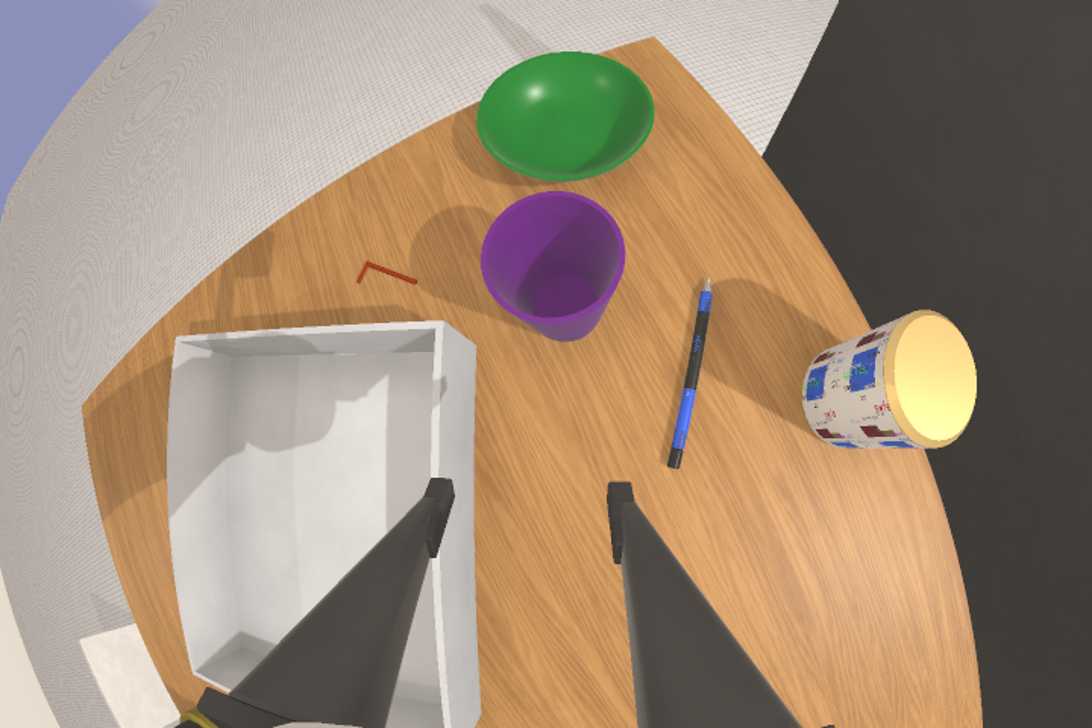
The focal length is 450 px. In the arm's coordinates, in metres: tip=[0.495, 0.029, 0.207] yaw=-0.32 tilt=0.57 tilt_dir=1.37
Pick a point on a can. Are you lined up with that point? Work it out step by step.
Can: pixel (894, 385)
Going straight down, the gripper lands at: (567, 460)
Gap right in the image ≈ 0.169 m
Gap up in the image ≈ 0.035 m
Image right, in the arm's axes = (cos(yaw), sin(yaw)) = (cos(-0.32), sin(-0.32)) = (0.949, -0.315)
Image up, in the arm's axes = (-sin(yaw), cos(yaw)) = (0.315, 0.949)
Move = gap right × image right + gap up × image up = 0.169 × (0.949, -0.315) + 0.035 × (0.315, 0.949) = (0.171, -0.020) m
New position = tip + move = (0.495, 0.029) + (0.171, -0.020) = (0.666, 0.009) m
Length of the move = √(0.171² + (-0.020)²) = 0.172 m
Lined up (within 0.02 m)? 0.172 ≥ 0.02, so no
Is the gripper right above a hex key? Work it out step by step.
Hex key: pixel (384, 270)
Going straight down, the gripper lands at: (567, 460)
Gap right in the image ≈ -0.142 m
Gap up in the image ≈ 0.139 m
Image right, in the arm's axes = (cos(yaw), sin(yaw)) = (cos(-0.32), sin(-0.32)) = (0.949, -0.315)
Image up, in the arm's axes = (-sin(yaw), cos(yaw)) = (0.315, 0.949)
Move = gap right × image right + gap up × image up = -0.142 × (0.949, -0.315) + 0.139 × (0.315, 0.949) = (-0.091, 0.177) m
New position = tip + move = (0.495, 0.029) + (-0.091, 0.177) = (0.404, 0.206) m
Length of the move = √((-0.091)² + 0.177²) = 0.199 m
Lined up (within 0.02 m)? 0.199 ≥ 0.02, so no
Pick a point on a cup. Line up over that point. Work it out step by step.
Cup: pixel (554, 263)
Going straight down, the gripper lands at: (567, 460)
Gap right in the image ≈ -0.008 m
Gap up in the image ≈ 0.130 m
Image right, in the arm's axes = (cos(yaw), sin(yaw)) = (cos(-0.32), sin(-0.32)) = (0.949, -0.315)
Image up, in the arm's axes = (-sin(yaw), cos(yaw)) = (0.315, 0.949)
Move = gap right × image right + gap up × image up = -0.008 × (0.949, -0.315) + 0.130 × (0.315, 0.949) = (0.033, 0.126) m
New position = tip + move = (0.495, 0.029) + (0.033, 0.126) = (0.528, 0.155) m
Length of the move = √(0.033² + 0.126²) = 0.130 m
Lined up to begin with (within 0.02 m)? 0.130 ≥ 0.02, so no
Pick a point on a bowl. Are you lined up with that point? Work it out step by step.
Bowl: pixel (564, 116)
Going straight down, the gripper lands at: (567, 460)
Gap right in the image ≈ -0.002 m
Gap up in the image ≈ 0.273 m
Image right, in the arm's axes = (cos(yaw), sin(yaw)) = (cos(-0.32), sin(-0.32)) = (0.949, -0.315)
Image up, in the arm's axes = (-sin(yaw), cos(yaw)) = (0.315, 0.949)
Move = gap right × image right + gap up × image up = -0.002 × (0.949, -0.315) + 0.273 × (0.315, 0.949) = (0.084, 0.260) m
New position = tip + move = (0.495, 0.029) + (0.084, 0.260) = (0.579, 0.289) m
Length of the move = √(0.084² + 0.260²) = 0.273 m
Lined up (within 0.02 m)? 0.273 ≥ 0.02, so no
